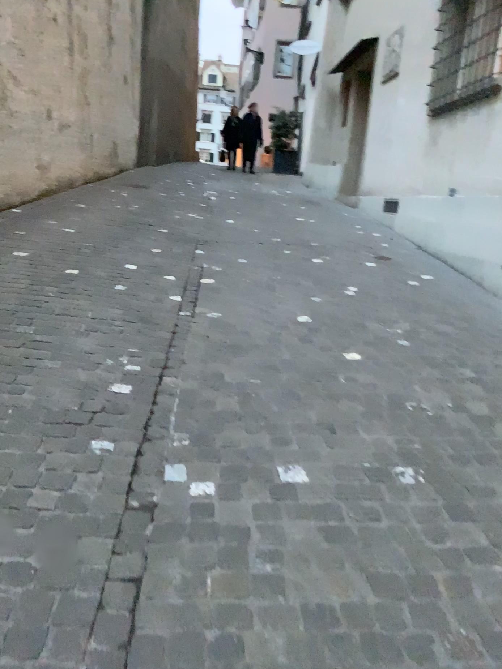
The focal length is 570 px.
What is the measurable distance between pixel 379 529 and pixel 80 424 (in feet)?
4.08

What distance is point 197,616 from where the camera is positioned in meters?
1.50

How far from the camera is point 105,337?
3254 millimetres

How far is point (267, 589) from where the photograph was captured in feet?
5.26

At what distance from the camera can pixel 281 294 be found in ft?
14.2

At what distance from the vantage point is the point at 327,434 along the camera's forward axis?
7.96 feet

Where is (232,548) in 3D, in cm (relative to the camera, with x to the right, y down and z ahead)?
(-6, 65, 175)

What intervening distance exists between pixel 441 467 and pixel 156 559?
117cm

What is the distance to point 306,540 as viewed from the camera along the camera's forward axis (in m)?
1.80

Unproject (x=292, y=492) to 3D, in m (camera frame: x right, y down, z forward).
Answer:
(0.15, 0.56, 2.04)

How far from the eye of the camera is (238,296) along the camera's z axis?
420 cm

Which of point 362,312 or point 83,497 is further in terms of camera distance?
point 362,312

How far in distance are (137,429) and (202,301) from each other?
5.81 feet

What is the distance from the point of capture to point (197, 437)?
236cm

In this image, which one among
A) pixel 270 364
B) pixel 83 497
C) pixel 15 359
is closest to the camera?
pixel 83 497

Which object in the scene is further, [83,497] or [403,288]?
[403,288]

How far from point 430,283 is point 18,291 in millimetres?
3292

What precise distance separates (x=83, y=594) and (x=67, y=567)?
0.11 meters

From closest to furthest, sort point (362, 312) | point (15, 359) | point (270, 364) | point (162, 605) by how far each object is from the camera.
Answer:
point (162, 605), point (15, 359), point (270, 364), point (362, 312)

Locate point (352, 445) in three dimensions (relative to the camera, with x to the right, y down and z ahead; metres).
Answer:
(0.41, 0.46, 2.35)

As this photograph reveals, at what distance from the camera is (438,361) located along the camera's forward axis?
3.27 metres

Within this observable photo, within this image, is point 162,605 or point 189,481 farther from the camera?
point 189,481

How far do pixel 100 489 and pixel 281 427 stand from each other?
830 mm
